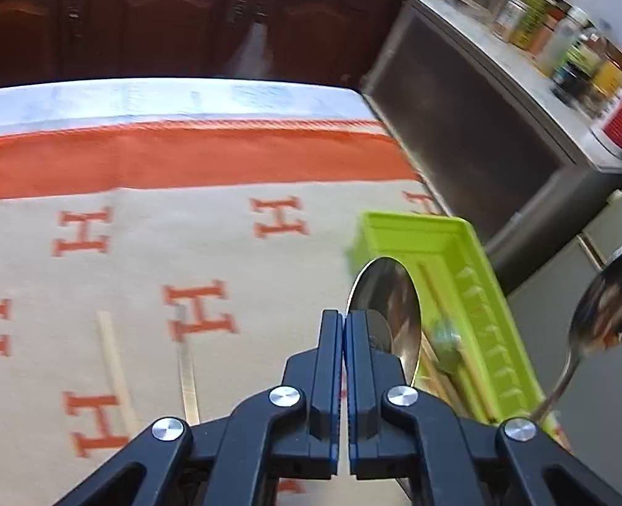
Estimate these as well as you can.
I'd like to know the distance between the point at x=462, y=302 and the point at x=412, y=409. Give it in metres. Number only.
0.293

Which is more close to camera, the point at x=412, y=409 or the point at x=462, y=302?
point at x=412, y=409

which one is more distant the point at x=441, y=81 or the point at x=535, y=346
point at x=441, y=81

